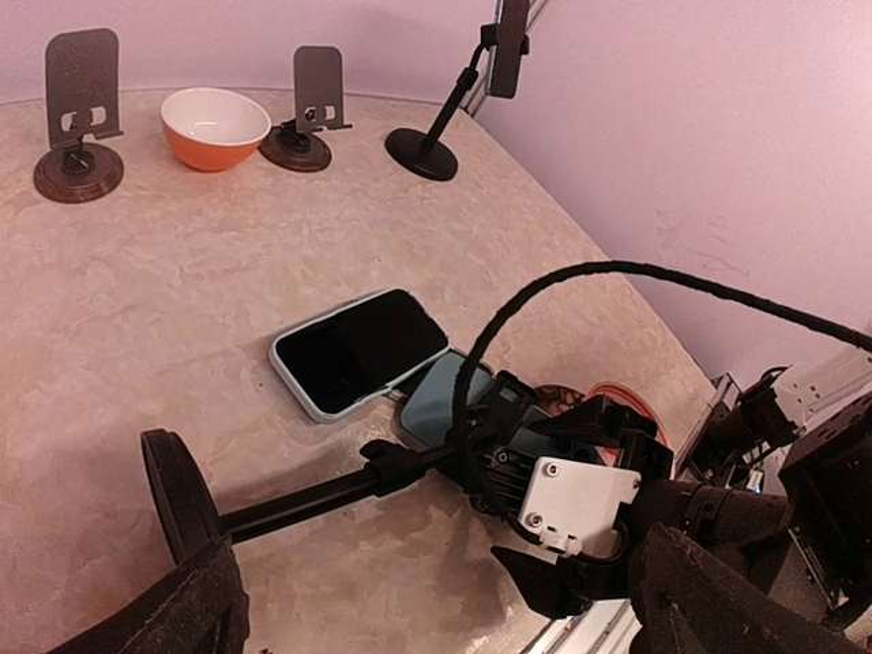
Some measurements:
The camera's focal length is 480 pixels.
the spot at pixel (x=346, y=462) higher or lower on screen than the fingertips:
higher
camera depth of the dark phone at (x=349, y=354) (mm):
357
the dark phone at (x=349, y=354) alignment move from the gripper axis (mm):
left by 66, then down by 88
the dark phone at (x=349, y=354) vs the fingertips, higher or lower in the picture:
higher
